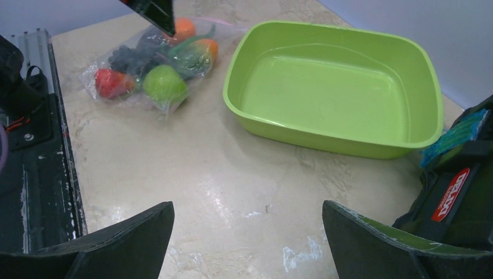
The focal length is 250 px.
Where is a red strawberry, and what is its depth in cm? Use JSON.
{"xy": [115, 83], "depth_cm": 49.9}
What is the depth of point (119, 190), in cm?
41.6
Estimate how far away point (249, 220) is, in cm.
38.5
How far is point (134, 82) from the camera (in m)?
0.510
